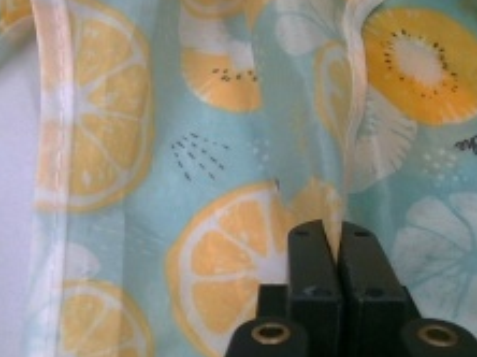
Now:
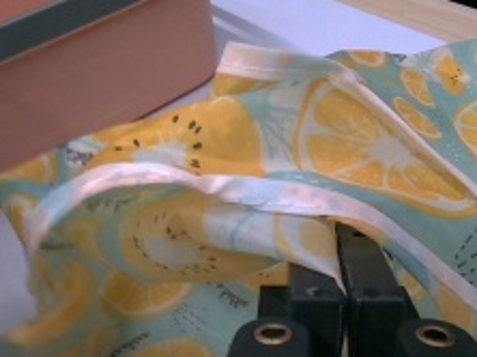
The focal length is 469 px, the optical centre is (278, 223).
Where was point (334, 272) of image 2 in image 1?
moved
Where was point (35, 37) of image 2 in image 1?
out of view
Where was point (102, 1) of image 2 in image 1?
out of view
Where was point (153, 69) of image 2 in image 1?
out of view
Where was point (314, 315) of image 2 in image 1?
on the gripper
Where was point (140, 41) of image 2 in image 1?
out of view
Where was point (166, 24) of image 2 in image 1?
out of view
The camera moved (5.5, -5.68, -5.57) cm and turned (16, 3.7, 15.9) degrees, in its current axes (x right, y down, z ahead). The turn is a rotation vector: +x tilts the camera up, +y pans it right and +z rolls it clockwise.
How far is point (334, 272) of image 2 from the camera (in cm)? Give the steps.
In image 1: it moved, so can't triangulate
Depth ≈ 8.8 cm
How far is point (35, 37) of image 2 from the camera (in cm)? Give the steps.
In image 1: out of view, so can't triangulate
Depth ≈ 23.2 cm
